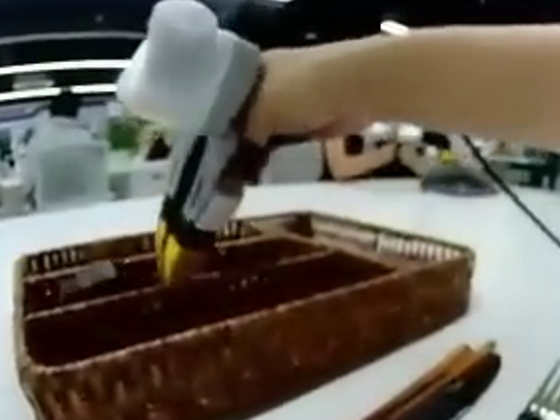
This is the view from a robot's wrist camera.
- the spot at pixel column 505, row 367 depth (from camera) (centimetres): 22.7
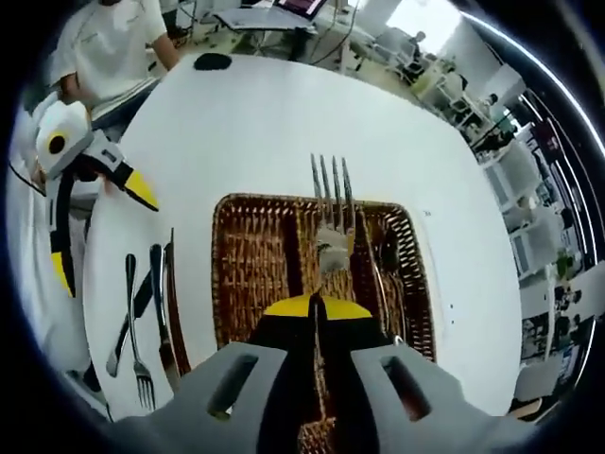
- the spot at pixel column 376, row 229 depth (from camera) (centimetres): 27.0
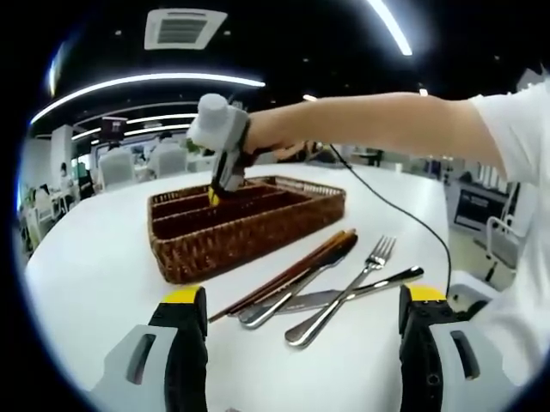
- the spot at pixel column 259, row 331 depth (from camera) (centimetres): 11.5
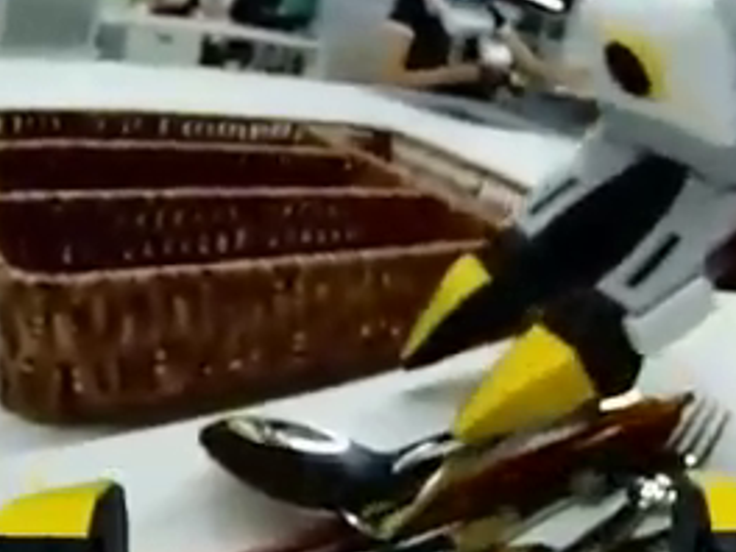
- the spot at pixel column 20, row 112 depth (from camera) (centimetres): 31.6
